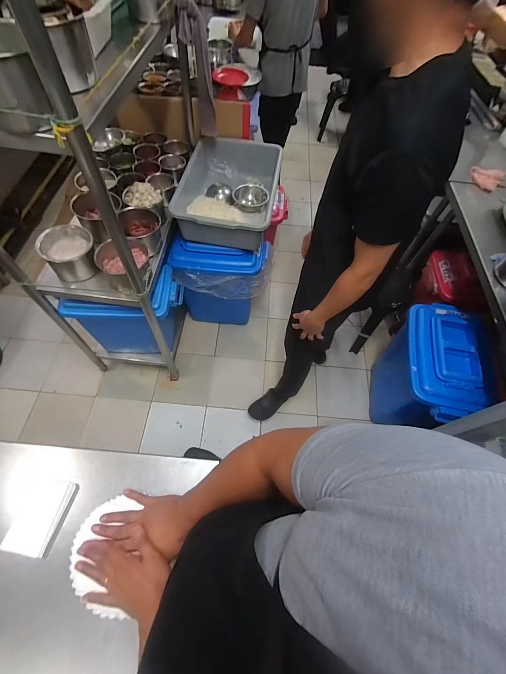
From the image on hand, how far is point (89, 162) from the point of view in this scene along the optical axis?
613mm

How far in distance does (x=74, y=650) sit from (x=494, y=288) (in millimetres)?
1454

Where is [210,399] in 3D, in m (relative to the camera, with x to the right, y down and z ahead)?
(-0.235, 0.344, 1.631)

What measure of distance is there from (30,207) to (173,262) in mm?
1546

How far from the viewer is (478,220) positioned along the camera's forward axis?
115.6 centimetres

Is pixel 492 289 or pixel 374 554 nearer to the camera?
pixel 374 554

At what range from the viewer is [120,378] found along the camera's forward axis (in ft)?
5.42

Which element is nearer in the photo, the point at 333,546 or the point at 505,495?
the point at 505,495

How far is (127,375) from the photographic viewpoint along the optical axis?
1663mm

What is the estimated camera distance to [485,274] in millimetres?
1029

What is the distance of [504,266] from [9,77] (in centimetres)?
138.7

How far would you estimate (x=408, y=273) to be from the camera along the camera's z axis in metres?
1.61

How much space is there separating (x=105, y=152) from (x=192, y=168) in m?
0.38

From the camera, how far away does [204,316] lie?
185.4cm

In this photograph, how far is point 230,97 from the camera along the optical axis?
1411 mm

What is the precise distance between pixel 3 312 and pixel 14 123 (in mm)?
1596

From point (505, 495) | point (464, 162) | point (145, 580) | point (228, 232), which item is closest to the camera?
point (505, 495)

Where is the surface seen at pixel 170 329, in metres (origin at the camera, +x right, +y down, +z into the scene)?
(-0.408, -0.037, 1.458)

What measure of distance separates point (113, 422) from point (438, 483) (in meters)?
1.61

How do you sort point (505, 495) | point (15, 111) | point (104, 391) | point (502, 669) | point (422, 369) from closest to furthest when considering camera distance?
point (502, 669) < point (505, 495) < point (15, 111) < point (422, 369) < point (104, 391)

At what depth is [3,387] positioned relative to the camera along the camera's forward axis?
1.61 meters

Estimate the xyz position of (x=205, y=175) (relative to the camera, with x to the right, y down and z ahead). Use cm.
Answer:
(-25.3, -85.9, 156.5)

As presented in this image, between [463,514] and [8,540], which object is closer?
[463,514]
